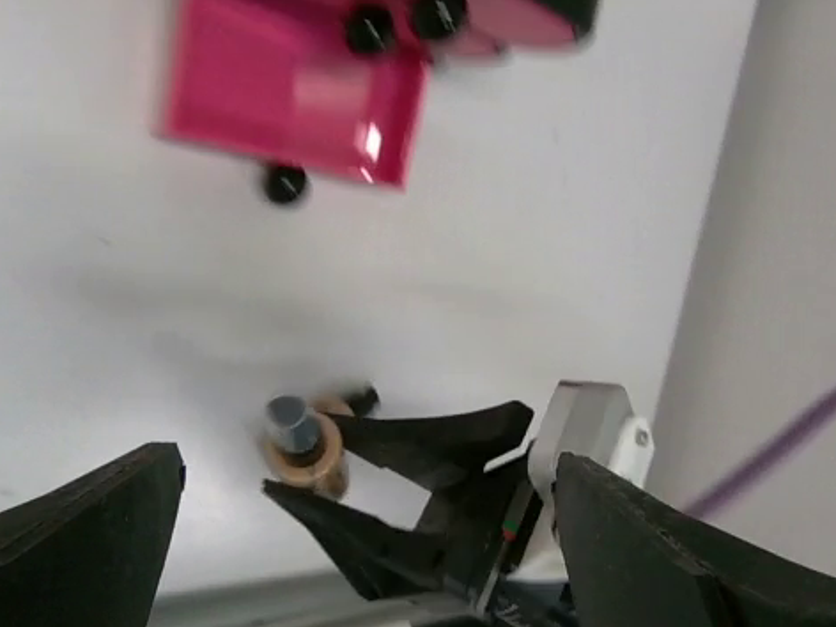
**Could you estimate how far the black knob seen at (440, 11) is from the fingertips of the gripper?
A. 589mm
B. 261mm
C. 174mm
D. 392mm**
B

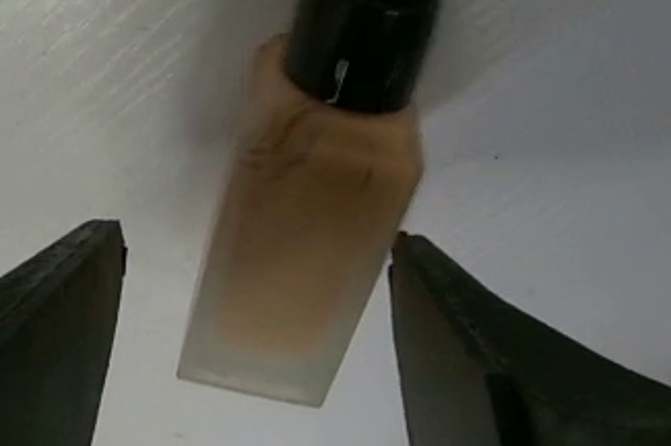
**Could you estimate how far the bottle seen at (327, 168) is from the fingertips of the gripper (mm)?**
25mm.

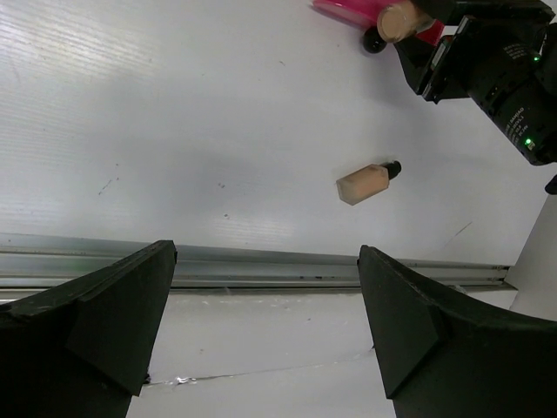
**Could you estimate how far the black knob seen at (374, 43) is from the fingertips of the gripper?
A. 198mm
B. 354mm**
B

